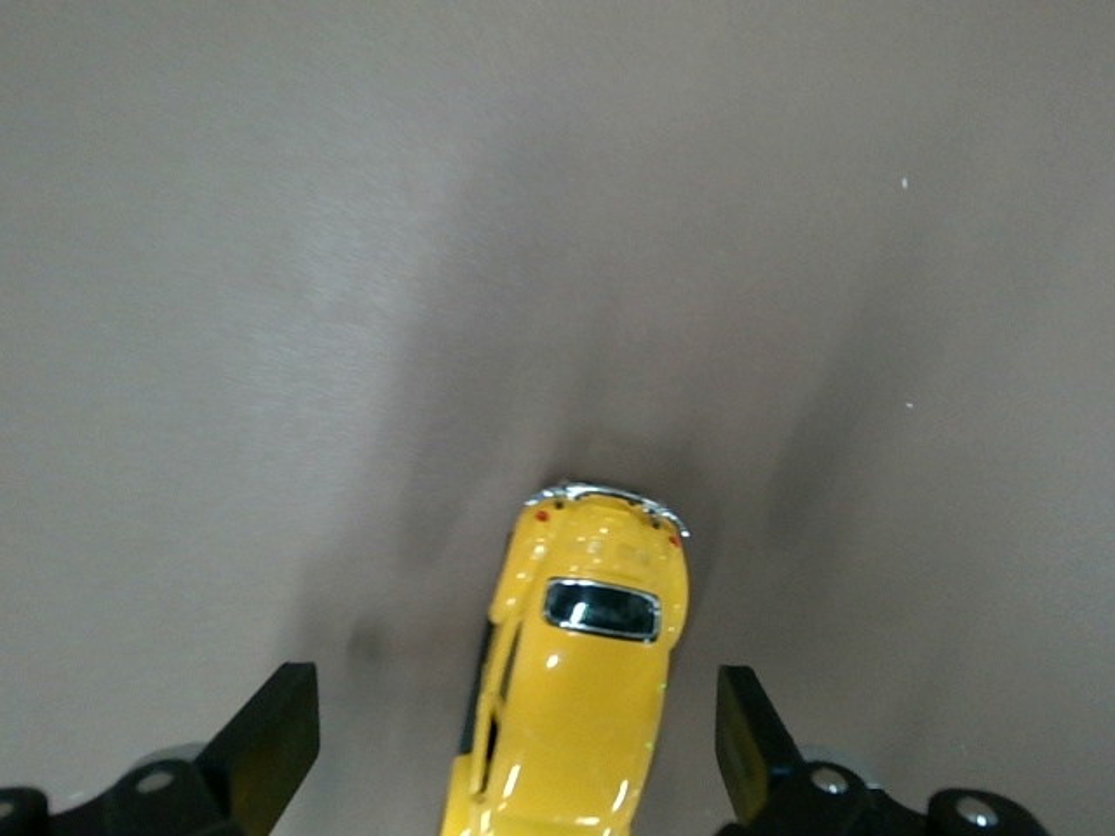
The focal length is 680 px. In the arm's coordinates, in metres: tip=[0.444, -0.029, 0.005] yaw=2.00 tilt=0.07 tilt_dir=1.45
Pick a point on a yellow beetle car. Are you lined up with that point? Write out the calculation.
Yellow beetle car: pixel (586, 613)
Where the gripper would land: (520, 680)
Gap right in the image ≈ 0.014 m
Gap up in the image ≈ 0.026 m
Image right, in the arm's axes = (cos(yaw), sin(yaw)) = (cos(2.00), sin(2.00)) = (-0.416, 0.909)
Image up, in the arm's axes = (-sin(yaw), cos(yaw)) = (-0.909, -0.416)
Move = gap right × image right + gap up × image up = 0.014 × (-0.416, 0.909) + 0.026 × (-0.909, -0.416) = (-0.029, 0.002) m
Goal = tip + move = (0.444, -0.029) + (-0.029, 0.002) = (0.415, -0.027) m
Length of the move = √((-0.029)² + 0.002²) = 0.029 m
Lined up (within 0.02 m)? 0.029 ≥ 0.02, so no
